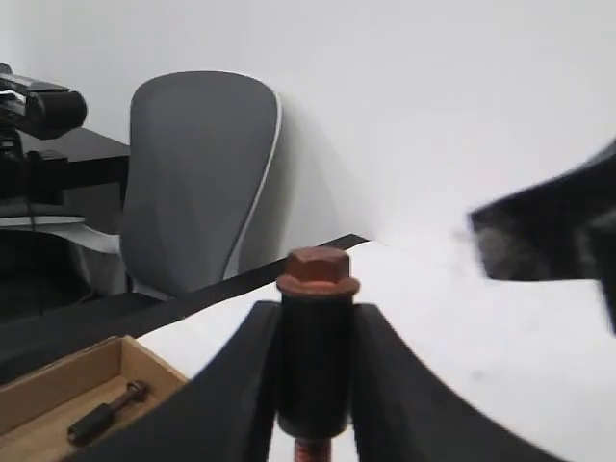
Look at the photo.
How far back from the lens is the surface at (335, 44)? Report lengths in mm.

~771 mm

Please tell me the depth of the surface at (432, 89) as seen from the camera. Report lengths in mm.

~676 mm

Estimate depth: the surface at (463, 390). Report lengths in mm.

~470 mm

